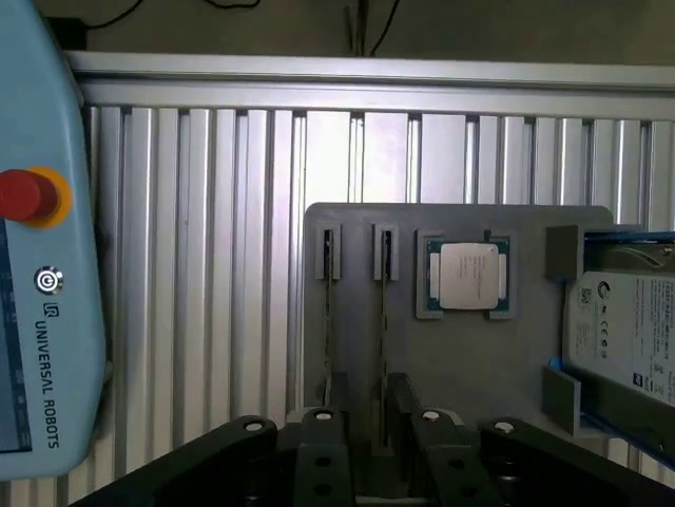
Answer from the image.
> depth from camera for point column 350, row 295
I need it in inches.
11.0 inches.
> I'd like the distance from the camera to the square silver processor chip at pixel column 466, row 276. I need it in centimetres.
26.4 centimetres.
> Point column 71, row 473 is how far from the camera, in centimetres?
28.7 centimetres.
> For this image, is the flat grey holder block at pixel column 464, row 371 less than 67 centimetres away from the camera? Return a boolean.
True
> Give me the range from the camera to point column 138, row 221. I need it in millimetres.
288 millimetres.
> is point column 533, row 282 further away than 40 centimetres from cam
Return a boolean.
False
